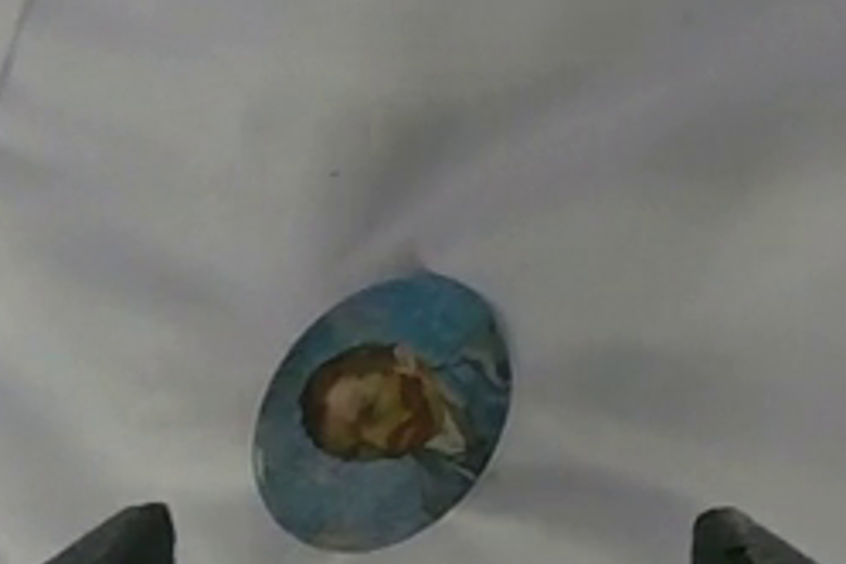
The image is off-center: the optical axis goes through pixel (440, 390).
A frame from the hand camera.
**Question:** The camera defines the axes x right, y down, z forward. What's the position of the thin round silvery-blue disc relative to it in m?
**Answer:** (-0.008, 0.004, 0.185)

